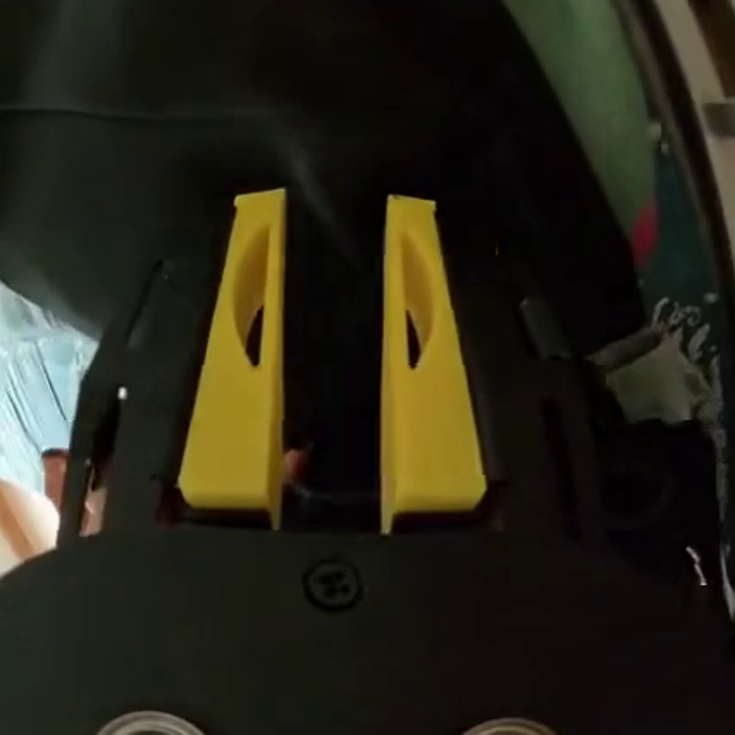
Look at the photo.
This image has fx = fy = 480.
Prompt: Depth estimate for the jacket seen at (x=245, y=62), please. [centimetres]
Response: 13.6 centimetres

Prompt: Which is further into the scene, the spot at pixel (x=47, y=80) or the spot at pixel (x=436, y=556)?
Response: The spot at pixel (x=47, y=80)

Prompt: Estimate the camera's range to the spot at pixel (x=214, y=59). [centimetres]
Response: 13.8 centimetres

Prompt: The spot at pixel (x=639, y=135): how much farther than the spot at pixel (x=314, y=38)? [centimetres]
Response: 3.4 centimetres

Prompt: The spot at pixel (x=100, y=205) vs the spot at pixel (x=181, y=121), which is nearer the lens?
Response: The spot at pixel (x=181, y=121)

